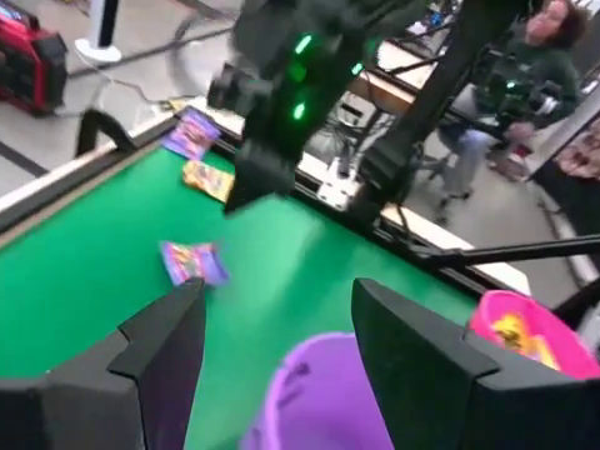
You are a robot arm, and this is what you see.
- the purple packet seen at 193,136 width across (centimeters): 6.8
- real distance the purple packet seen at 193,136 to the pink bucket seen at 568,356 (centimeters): 61.6
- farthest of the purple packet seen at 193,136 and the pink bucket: purple packet
